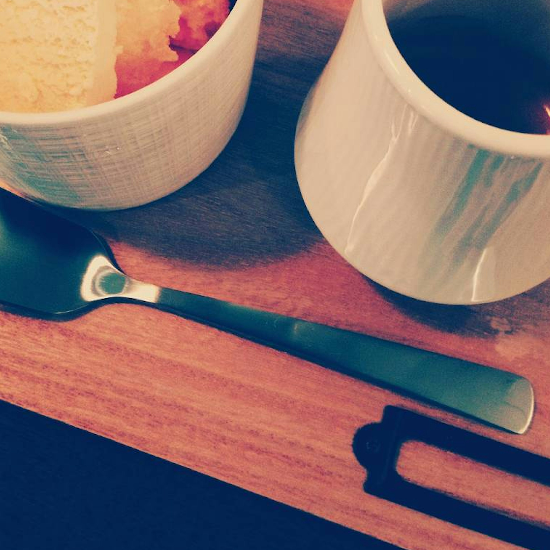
In real life, the spoon handle at <365, 356> is about 3 inches long.
In camera coordinates, the dark brown sauce in pitcher at <494, 73> has a depth of 9 inches.
